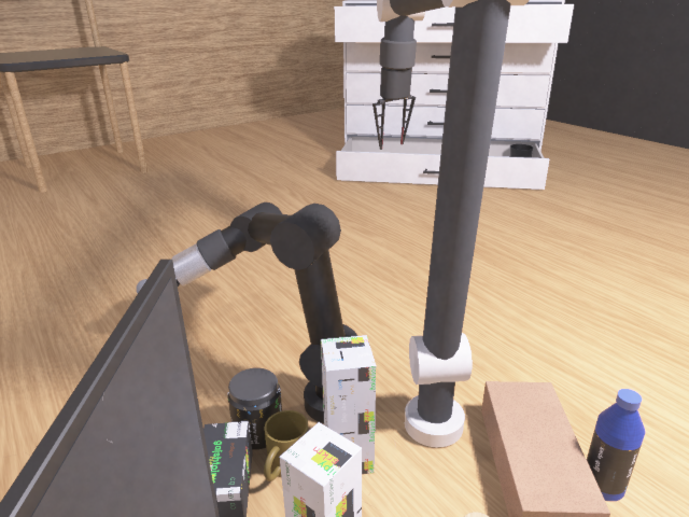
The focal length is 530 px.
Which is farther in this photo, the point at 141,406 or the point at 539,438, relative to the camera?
the point at 539,438

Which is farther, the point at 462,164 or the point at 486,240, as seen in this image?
the point at 486,240

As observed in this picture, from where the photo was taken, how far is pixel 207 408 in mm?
968

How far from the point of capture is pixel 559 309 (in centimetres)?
124.4

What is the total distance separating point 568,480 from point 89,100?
2.536m

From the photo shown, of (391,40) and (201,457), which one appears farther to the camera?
(391,40)

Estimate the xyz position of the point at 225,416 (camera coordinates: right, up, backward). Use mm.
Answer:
(-213, -282, -950)

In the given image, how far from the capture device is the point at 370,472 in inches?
32.81

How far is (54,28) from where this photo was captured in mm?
2308

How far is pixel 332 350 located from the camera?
2.525 feet

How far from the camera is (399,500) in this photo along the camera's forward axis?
791 millimetres

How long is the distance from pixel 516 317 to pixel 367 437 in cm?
56.8

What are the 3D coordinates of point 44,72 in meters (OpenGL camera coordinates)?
(-1.323, 0.820, -2.347)

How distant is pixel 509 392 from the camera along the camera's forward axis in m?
0.895

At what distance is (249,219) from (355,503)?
58.1cm

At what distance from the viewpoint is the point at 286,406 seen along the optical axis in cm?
97.0

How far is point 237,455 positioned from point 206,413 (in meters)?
0.201

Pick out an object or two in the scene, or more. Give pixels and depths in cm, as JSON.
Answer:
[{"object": "mug", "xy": [282, 431], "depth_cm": 86.8}, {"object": "box", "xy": [229, 465], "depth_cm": 76.2}]
